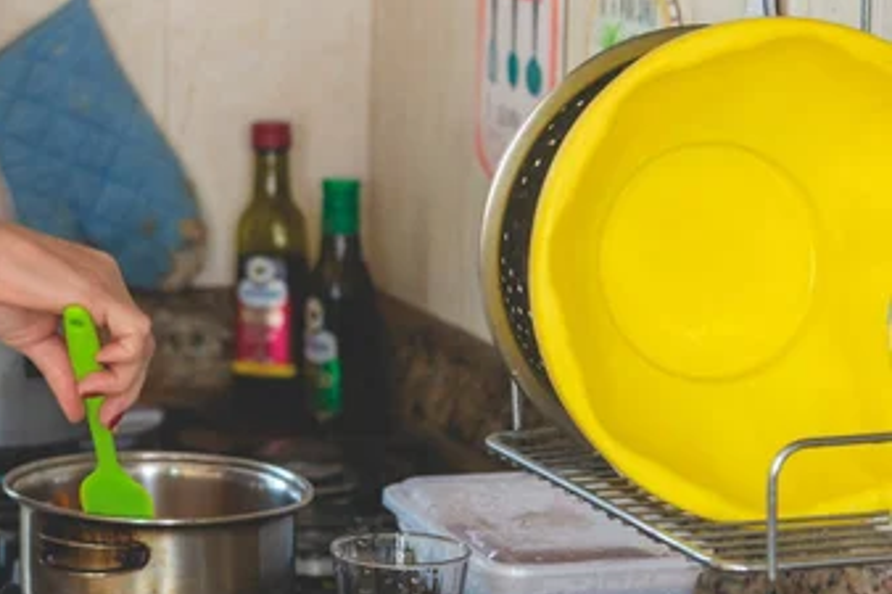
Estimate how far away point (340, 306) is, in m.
3.011
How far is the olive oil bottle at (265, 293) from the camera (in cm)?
302.4
